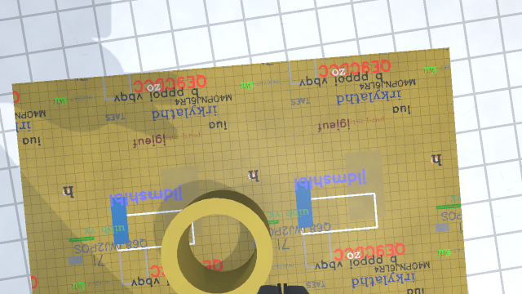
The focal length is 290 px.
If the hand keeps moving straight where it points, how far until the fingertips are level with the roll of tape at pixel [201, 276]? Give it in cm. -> About 19.5 centimetres.
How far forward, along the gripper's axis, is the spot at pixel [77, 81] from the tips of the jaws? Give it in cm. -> About 22.0 centimetres.
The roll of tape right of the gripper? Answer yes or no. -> No.
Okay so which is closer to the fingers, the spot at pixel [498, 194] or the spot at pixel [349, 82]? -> The spot at pixel [349, 82].
